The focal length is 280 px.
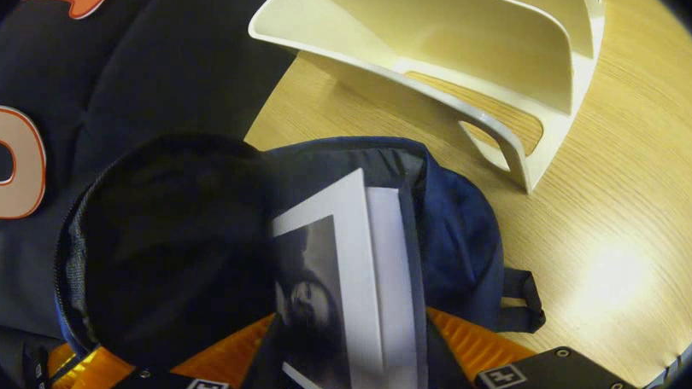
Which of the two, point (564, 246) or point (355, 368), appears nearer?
point (355, 368)

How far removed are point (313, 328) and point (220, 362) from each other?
5.5 cm

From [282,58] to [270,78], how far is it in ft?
0.14

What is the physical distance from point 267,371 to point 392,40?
349 mm

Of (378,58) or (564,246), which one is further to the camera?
(378,58)

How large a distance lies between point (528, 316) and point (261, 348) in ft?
0.67

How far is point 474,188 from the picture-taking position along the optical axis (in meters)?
0.20

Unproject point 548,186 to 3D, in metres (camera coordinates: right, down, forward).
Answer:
(0.174, -0.009, 0.189)

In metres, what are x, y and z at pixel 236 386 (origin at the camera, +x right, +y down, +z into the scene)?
(-0.036, 0.073, 0.065)

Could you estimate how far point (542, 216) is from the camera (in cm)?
18.9

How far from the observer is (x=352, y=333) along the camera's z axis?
3.92 inches

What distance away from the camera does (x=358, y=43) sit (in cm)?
26.9

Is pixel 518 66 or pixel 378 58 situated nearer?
pixel 518 66

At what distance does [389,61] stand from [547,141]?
0.21 meters

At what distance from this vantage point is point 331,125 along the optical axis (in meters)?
0.35

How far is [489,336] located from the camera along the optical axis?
0.301 feet

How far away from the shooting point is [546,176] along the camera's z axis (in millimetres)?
191

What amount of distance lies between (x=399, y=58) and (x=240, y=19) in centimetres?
22.3

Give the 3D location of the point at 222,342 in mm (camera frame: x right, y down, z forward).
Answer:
(-55, 76, 98)

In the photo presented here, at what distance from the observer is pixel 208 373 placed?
0.230 feet

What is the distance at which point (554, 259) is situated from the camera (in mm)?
174

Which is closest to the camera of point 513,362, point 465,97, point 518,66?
point 513,362

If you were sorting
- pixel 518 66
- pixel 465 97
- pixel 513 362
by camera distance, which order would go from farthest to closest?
pixel 465 97 → pixel 518 66 → pixel 513 362
